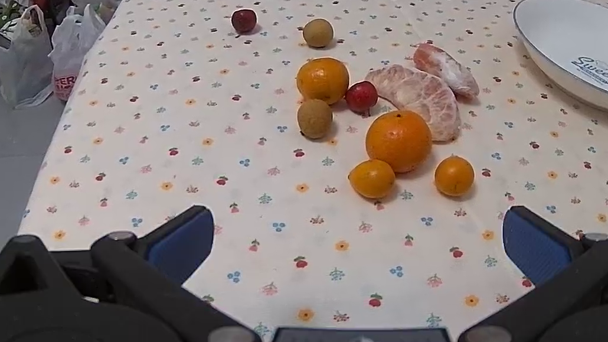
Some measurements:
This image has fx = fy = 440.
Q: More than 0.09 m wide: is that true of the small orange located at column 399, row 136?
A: No.
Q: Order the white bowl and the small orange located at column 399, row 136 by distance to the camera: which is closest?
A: small orange
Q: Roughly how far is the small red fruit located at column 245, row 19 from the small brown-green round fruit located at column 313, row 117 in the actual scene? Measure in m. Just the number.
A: 0.162
